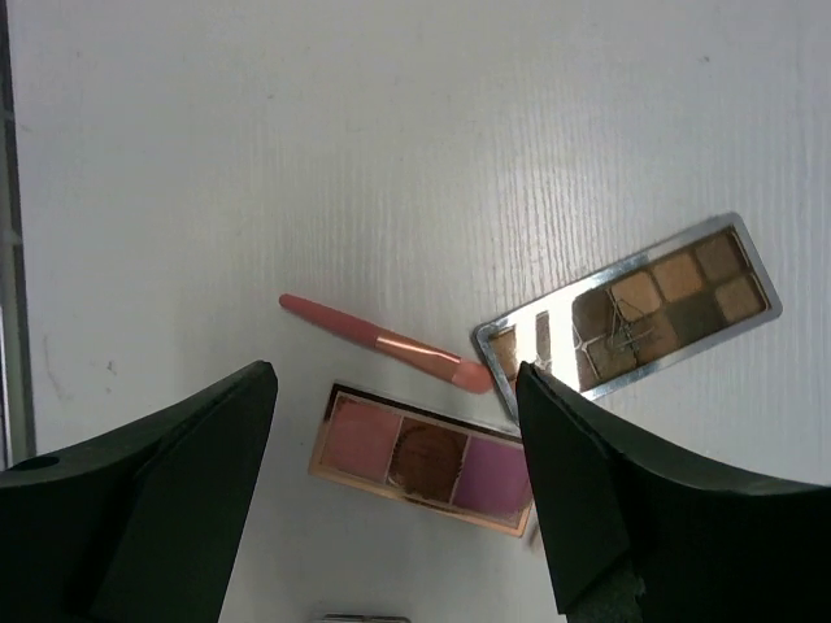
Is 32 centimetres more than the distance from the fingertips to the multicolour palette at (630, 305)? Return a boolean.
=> true
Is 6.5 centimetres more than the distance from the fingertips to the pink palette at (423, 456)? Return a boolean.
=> false
